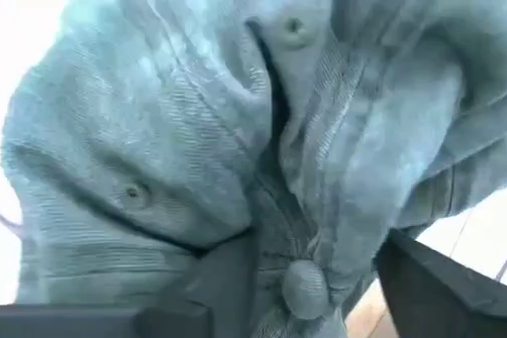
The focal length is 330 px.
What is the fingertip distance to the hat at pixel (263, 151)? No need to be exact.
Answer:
4 cm
